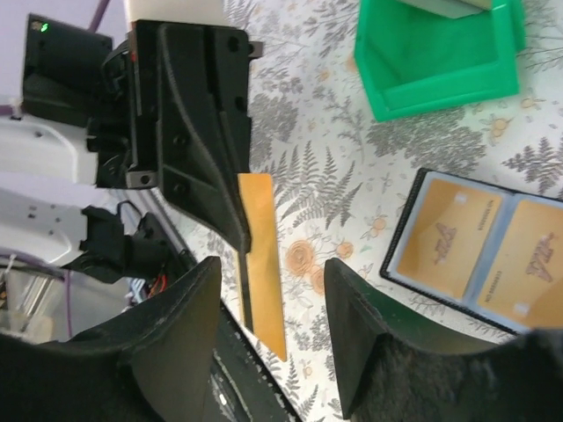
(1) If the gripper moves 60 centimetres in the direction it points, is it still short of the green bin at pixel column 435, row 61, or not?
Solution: no
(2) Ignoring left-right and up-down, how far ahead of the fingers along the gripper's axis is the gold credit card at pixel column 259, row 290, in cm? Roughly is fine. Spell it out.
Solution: one centimetre
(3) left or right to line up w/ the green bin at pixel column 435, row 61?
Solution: right
